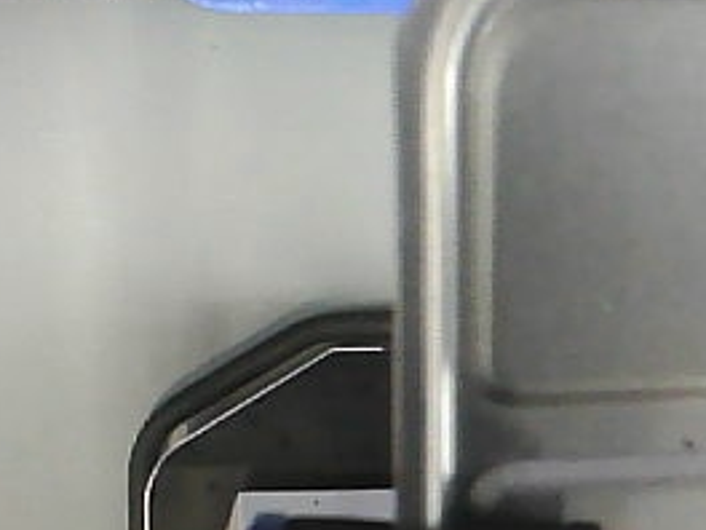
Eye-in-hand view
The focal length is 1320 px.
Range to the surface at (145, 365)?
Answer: About 1031 millimeters.
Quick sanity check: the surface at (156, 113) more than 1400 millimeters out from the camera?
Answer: No.
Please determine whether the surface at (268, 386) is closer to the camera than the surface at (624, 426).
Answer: No.
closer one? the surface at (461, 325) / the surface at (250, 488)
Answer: The surface at (461, 325).
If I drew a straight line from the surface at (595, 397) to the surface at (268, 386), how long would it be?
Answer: About 841 millimeters.
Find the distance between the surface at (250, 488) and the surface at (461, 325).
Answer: About 862 millimeters.
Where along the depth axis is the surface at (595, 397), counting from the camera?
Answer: About 128 millimeters.
